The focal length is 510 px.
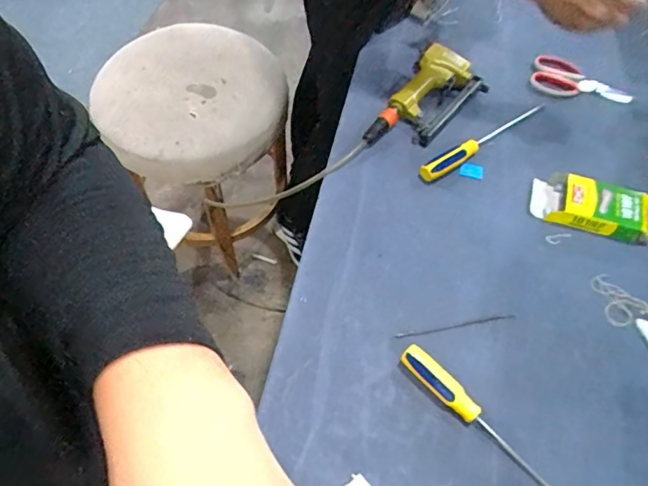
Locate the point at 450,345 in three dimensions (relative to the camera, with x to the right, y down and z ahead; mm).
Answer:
(166, 135, 673)

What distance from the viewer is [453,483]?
0.592m

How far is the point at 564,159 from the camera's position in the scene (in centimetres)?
86.9

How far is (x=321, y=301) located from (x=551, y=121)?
0.519 m

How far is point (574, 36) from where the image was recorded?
818 mm

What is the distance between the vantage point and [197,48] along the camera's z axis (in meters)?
1.256

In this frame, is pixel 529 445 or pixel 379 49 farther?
pixel 379 49

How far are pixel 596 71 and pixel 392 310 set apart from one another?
0.644 metres

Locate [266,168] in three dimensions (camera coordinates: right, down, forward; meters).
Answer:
(-0.190, -0.246, 1.680)

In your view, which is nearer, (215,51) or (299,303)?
(299,303)

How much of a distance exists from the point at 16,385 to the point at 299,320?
16.51 inches

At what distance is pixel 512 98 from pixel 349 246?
0.413 metres

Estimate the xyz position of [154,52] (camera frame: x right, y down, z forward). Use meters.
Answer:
(-0.409, -0.461, 1.234)

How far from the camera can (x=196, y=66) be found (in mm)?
1202

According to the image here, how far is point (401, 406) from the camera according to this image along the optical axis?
64.0cm

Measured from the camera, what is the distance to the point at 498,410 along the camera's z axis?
637mm

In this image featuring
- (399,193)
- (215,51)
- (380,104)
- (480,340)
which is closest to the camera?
(480,340)

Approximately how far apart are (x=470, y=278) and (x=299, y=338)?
0.260 m

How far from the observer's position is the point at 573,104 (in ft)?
2.921

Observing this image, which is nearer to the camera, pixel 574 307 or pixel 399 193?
pixel 574 307

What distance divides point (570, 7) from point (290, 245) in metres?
1.097

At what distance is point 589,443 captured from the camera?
2.050ft

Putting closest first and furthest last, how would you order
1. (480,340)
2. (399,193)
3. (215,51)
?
(480,340)
(399,193)
(215,51)
